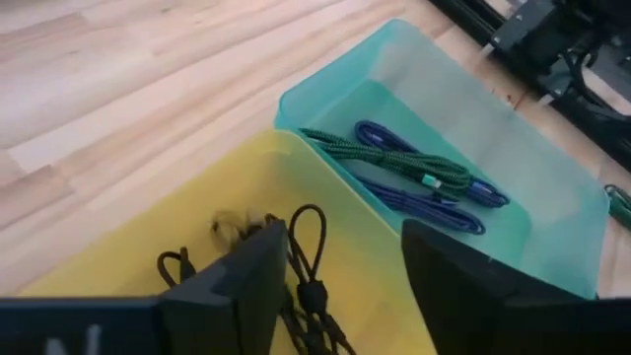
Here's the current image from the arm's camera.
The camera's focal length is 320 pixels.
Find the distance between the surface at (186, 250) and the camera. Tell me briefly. 20.6 cm.
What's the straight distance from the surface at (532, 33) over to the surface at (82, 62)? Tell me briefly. Roughly 52.4 cm.
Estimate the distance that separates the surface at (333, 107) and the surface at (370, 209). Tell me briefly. Around 15.0 cm.
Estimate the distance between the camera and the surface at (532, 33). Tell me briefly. It's about 43.1 cm away.
